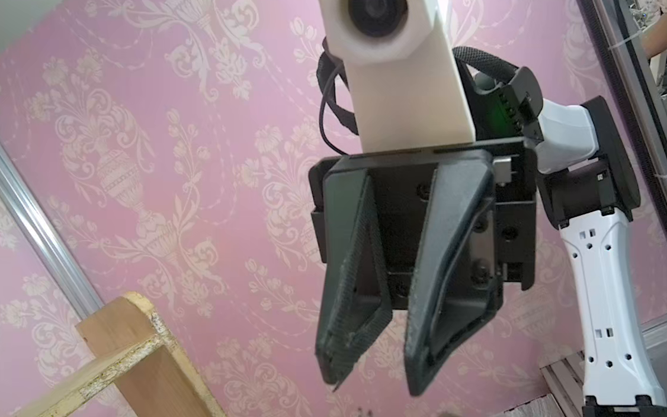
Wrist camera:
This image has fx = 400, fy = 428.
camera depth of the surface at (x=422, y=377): 0.106 m
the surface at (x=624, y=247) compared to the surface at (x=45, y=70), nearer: the surface at (x=624, y=247)
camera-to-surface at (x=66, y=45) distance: 0.758 m
